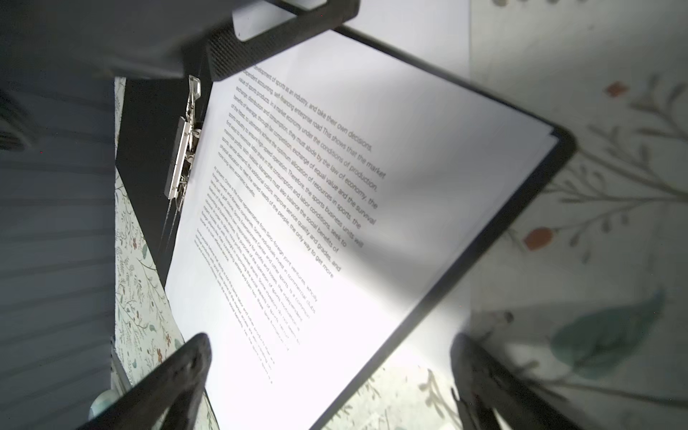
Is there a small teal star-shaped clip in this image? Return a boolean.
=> false
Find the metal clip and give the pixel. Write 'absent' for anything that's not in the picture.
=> <182, 149>
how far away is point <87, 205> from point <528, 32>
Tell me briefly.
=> The Euclidean distance from point <528, 32> to point <87, 205> measures 65.2 cm.
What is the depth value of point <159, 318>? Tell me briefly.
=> The camera sees point <159, 318> at a depth of 31.5 cm.
